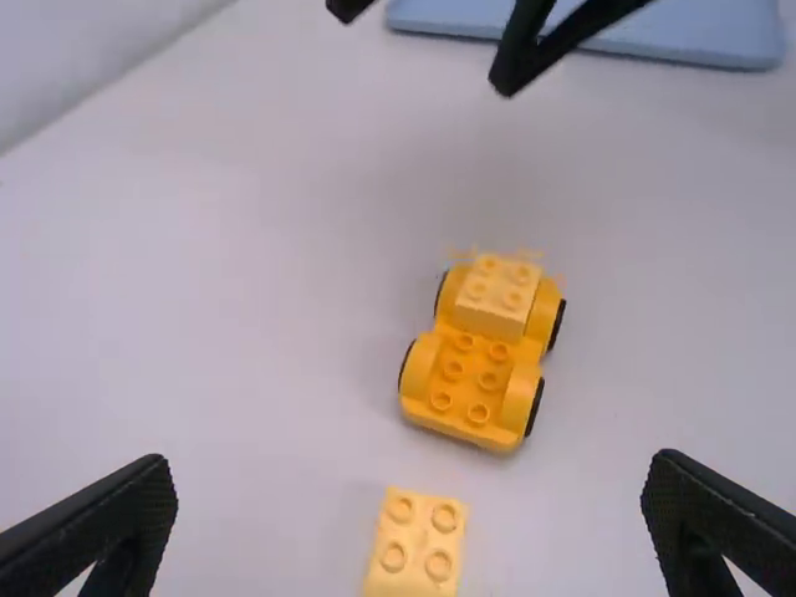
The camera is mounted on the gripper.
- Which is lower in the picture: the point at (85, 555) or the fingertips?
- the point at (85, 555)
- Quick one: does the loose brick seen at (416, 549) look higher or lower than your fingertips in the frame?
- lower
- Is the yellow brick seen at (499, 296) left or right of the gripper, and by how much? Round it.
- right: 4 centimetres
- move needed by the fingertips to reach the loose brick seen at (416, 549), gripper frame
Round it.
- right: 0 centimetres, down: 8 centimetres and forward: 4 centimetres
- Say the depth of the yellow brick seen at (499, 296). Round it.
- 21 centimetres
